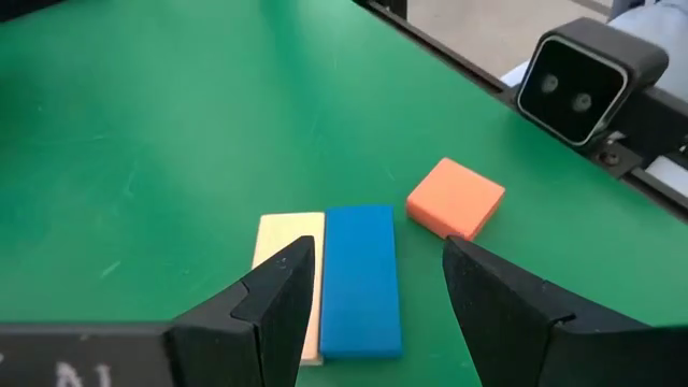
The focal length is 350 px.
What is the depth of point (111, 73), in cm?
25.9
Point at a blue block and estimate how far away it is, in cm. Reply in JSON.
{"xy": [360, 276], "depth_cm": 13.2}
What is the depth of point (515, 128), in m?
0.186
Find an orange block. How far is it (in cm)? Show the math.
Location: (456, 198)
Opposite edges: (421, 180), (486, 221)
Size in pixels = sqrt((486 - 421)**2 + (221 - 180)**2) = 77 px
Real size ~ 3.2 cm
Distance from the camera = focal length * real size / size in pixels = 350 * 3.2 / 77 = 14.5 cm
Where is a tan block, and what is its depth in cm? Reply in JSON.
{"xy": [287, 230], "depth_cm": 14.7}
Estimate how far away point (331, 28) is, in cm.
25.8
